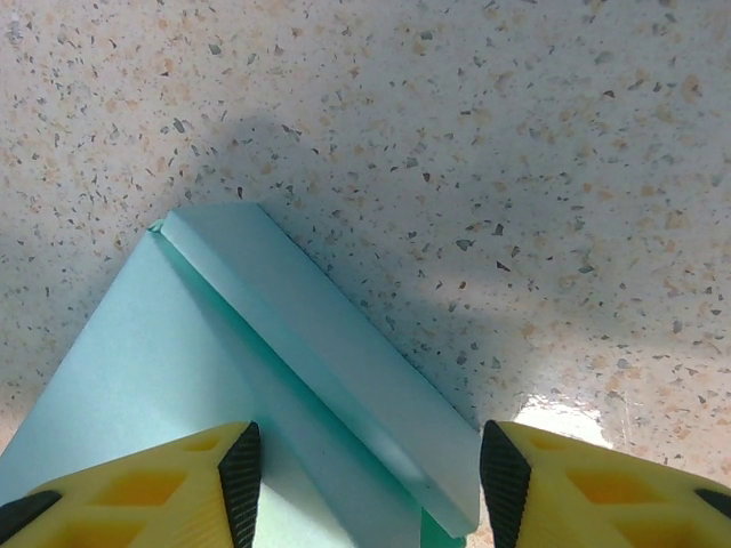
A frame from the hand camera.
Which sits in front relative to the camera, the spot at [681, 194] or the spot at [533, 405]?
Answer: the spot at [681, 194]
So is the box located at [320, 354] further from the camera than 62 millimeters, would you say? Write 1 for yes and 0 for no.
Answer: 1
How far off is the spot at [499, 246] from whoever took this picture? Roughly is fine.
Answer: 121 millimeters
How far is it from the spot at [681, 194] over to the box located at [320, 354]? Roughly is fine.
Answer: 93 millimeters
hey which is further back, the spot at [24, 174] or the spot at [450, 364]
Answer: the spot at [24, 174]
